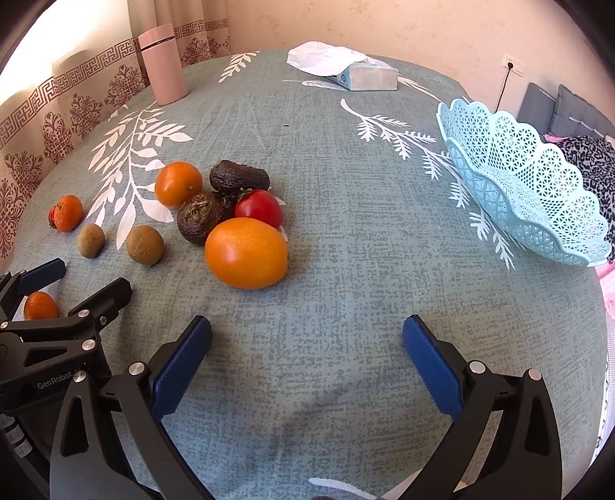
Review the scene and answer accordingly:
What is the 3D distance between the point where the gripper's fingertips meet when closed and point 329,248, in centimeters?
4.2

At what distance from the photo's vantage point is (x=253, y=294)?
12.4cm

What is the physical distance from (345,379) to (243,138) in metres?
0.225

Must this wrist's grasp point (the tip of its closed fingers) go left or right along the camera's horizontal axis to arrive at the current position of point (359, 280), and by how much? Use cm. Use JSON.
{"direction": "right", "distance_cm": 2.9}

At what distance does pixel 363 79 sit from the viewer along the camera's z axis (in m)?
0.273

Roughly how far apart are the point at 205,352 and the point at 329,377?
0.059 meters

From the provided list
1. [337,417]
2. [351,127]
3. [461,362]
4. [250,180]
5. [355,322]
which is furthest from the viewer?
[351,127]

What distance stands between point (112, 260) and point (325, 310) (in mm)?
160

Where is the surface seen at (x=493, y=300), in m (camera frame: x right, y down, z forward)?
(0.122, 0.031, 0.115)

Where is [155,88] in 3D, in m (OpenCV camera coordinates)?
(-0.270, -0.295, 0.285)

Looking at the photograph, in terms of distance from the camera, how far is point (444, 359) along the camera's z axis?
0.069 m

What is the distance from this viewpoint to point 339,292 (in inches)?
4.87

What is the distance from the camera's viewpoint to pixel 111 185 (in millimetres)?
188

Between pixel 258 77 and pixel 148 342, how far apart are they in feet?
1.390

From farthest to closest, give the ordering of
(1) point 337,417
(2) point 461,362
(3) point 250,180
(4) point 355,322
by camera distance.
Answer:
(3) point 250,180 > (4) point 355,322 > (1) point 337,417 > (2) point 461,362

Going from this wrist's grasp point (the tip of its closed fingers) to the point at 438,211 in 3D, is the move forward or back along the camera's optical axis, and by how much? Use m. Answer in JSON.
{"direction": "forward", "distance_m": 0.027}

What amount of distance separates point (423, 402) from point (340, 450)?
0.045 m

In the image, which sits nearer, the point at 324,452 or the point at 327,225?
the point at 324,452

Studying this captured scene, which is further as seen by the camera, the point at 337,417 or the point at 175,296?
the point at 175,296

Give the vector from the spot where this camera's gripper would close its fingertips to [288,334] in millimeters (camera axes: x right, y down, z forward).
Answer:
(-9, 4, -19)

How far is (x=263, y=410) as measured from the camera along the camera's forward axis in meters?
0.089

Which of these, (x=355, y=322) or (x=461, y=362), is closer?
(x=461, y=362)

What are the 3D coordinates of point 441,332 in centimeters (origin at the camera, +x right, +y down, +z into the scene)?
(7.4, 4.3, 10.8)

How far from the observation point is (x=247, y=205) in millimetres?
132

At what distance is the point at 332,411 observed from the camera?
8.8cm

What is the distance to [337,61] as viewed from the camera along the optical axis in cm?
25.5

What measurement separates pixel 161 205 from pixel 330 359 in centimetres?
17.0
